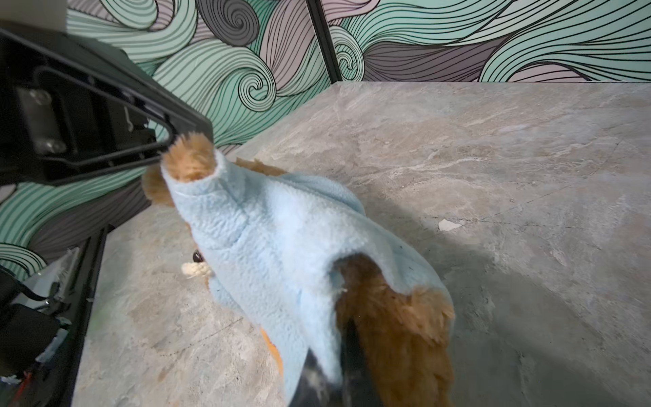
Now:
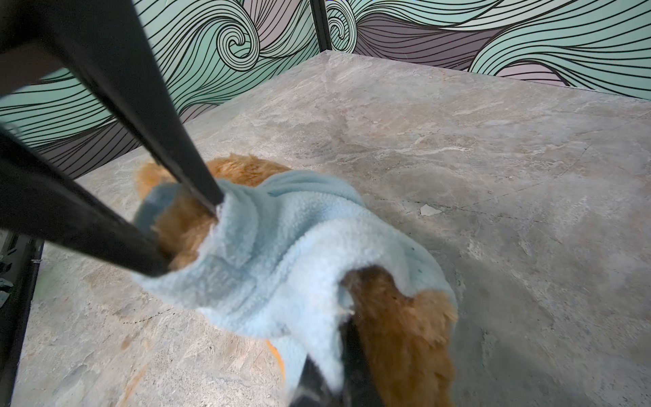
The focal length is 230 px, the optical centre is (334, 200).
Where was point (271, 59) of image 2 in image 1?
[287, 97]
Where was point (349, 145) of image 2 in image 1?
[363, 168]
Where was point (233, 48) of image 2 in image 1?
[253, 92]
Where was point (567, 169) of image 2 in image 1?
[598, 167]
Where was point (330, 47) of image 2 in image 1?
[340, 78]
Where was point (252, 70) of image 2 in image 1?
[271, 109]
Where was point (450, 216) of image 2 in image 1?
[471, 229]
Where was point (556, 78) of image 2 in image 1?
[575, 75]
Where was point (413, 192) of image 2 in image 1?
[429, 208]
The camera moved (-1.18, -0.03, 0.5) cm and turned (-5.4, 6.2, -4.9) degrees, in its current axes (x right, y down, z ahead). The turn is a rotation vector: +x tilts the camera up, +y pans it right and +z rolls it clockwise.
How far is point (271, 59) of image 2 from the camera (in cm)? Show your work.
In image 1: (287, 97)
Lens distortion: small, but non-square pixels can throw off triangulation
Depth by eye ~ 65.6 cm
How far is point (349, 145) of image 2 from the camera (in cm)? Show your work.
In image 1: (363, 168)
Lens distortion: small
Without the rotation = (363, 168) rotated by (5.4, -6.2, 4.9) degrees = (342, 147)
Shift in x = 342 - 349 = -7 px, too small to triangulate
Depth by eye ~ 35.4 cm
